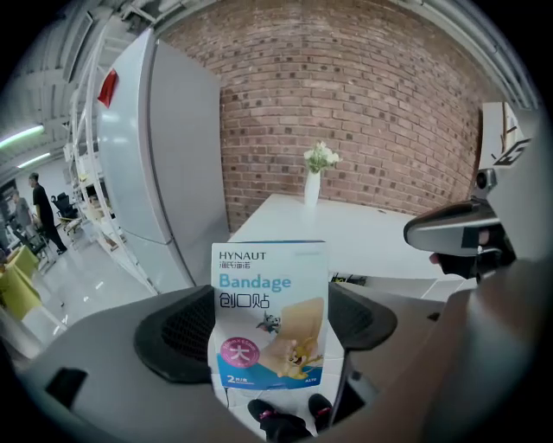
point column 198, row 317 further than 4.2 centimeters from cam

yes

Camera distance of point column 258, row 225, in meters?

roughly 0.512 meters

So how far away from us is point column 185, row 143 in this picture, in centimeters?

roughly 46.7 centimeters

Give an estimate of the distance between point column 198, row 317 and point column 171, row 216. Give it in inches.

roughly 22.9 inches

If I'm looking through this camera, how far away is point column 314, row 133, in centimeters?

roughly 66.5 centimeters

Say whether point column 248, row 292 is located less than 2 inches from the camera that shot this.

no

